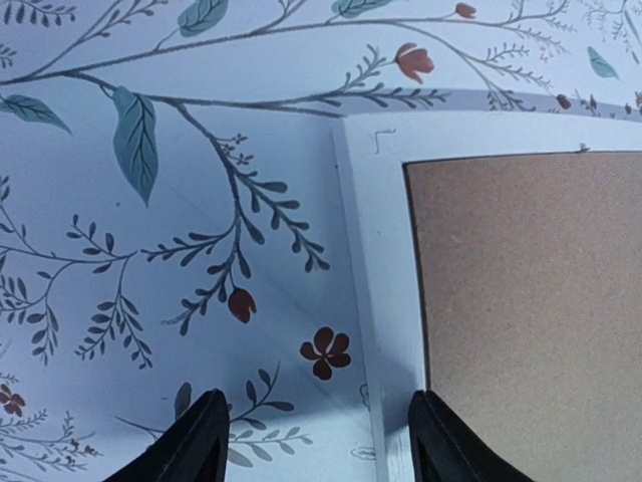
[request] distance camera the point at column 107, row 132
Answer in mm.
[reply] approximately 92 mm
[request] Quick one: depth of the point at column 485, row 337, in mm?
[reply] approximately 109 mm
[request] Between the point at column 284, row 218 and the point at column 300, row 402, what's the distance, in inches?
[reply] approximately 2.4 in
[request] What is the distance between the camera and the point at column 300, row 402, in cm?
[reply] approximately 10.4 cm
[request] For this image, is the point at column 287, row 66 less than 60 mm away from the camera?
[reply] no
